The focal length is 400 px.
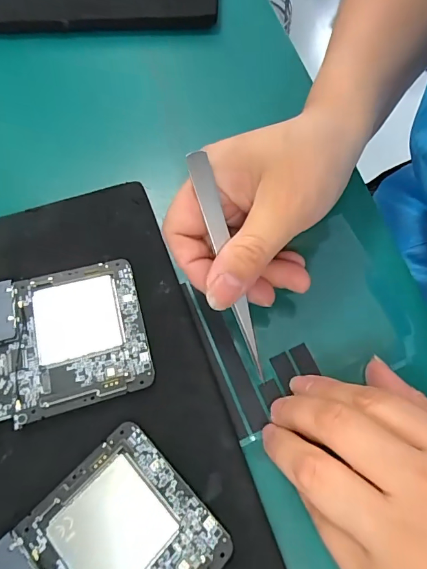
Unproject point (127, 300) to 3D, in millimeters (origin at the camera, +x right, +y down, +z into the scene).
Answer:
(-47, 8, 225)

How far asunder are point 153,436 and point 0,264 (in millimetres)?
127

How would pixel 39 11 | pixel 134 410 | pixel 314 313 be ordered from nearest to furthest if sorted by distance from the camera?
1. pixel 134 410
2. pixel 314 313
3. pixel 39 11

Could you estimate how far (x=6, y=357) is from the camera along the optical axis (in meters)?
0.208

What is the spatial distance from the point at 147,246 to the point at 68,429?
0.342 ft

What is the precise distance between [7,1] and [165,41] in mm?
134

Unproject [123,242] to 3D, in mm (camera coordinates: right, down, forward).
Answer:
(-54, -27, 242)

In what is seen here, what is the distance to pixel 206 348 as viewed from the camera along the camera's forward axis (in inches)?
8.89

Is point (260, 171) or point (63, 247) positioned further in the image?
point (63, 247)

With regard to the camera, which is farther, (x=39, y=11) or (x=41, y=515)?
(x=39, y=11)

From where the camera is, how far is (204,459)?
0.204m

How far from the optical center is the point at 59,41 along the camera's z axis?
0.318 metres

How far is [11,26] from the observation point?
0.310 meters

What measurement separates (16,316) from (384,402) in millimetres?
182

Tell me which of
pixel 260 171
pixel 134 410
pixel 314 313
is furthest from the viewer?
pixel 314 313

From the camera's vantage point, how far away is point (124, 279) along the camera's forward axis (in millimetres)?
230

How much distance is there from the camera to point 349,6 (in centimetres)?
25.4

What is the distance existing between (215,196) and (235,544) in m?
0.155

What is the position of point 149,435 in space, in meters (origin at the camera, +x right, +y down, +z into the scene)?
(-0.030, 0.071, 0.204)

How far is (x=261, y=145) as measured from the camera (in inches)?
7.22

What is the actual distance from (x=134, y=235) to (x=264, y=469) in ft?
0.480

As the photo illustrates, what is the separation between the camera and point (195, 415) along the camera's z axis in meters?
0.211

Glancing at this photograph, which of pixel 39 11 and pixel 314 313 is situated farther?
pixel 39 11
